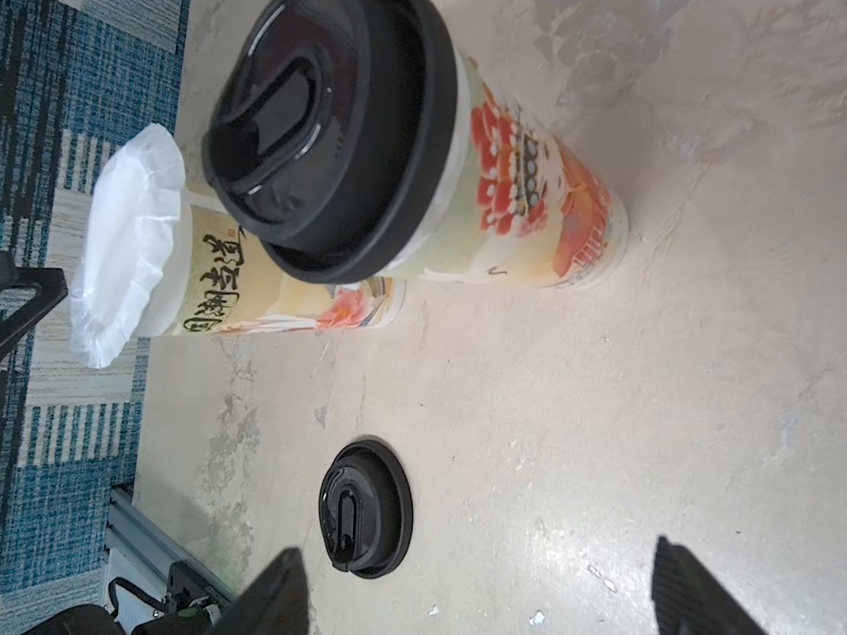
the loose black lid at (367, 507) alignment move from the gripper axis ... Left 8 cm, down 19 cm.
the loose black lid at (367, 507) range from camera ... 35 cm.
